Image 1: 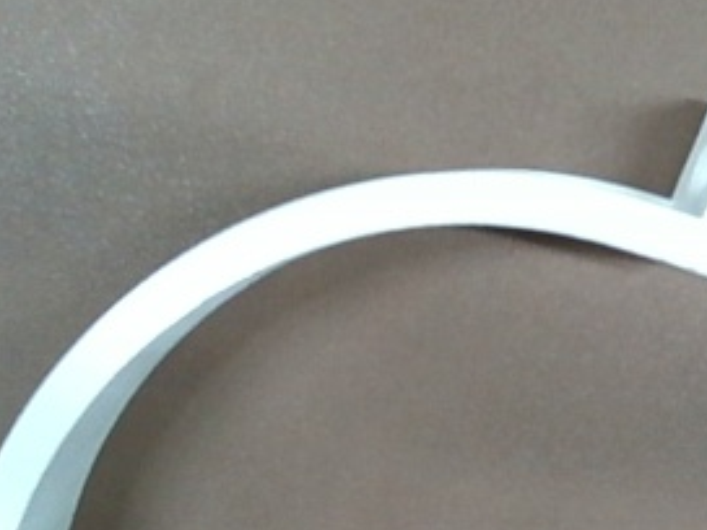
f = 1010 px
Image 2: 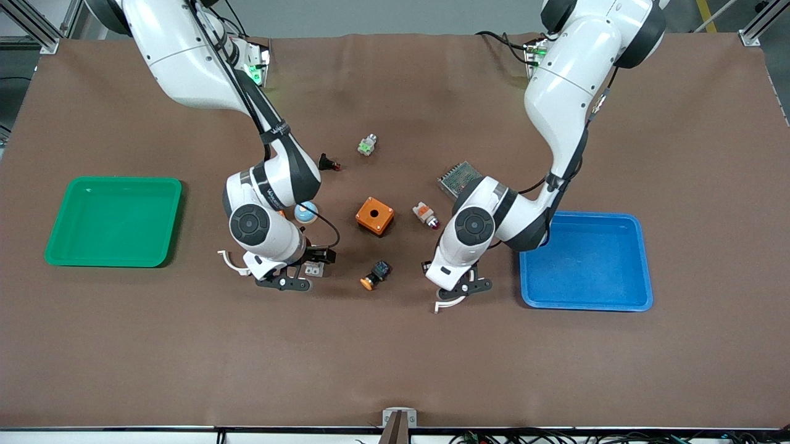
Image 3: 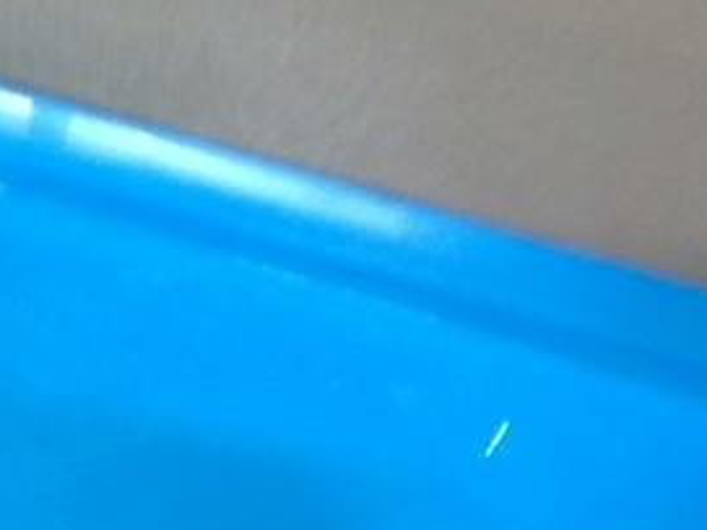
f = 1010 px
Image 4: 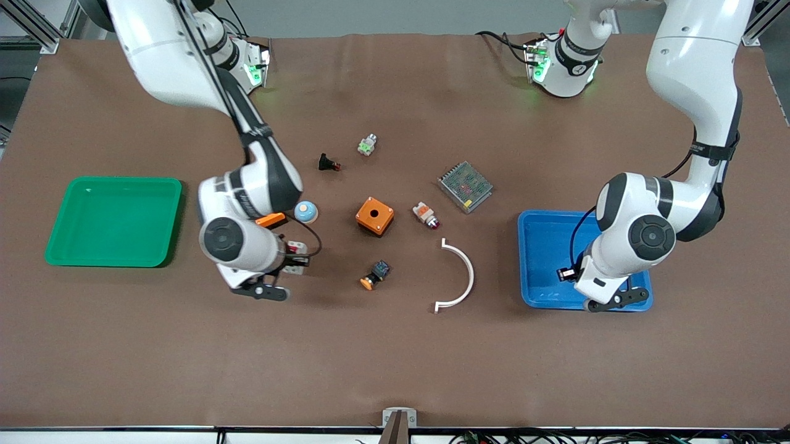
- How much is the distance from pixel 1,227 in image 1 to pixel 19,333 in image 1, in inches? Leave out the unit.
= 0.7
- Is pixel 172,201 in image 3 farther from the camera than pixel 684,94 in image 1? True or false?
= True.
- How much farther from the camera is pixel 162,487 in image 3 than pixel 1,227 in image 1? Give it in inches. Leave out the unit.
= 3.2
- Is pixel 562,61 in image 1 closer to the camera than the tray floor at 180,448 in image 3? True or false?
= True.
